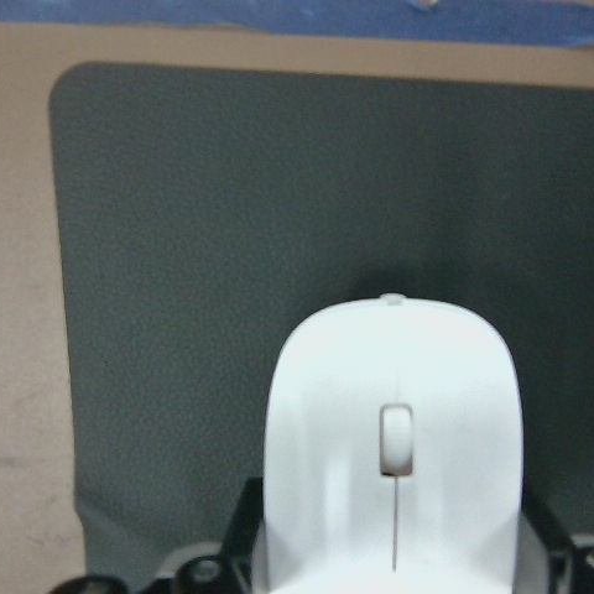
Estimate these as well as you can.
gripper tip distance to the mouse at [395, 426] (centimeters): 4.7
